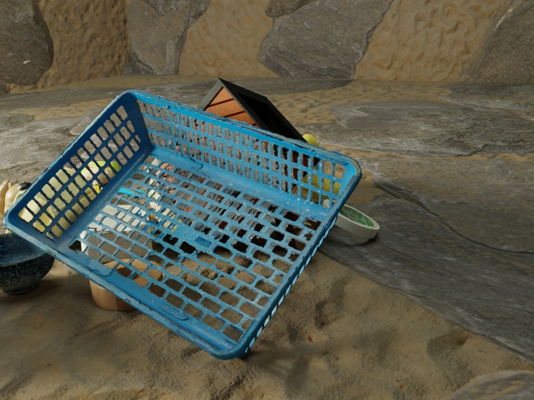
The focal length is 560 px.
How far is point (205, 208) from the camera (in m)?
0.616
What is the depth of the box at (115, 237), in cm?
84.6
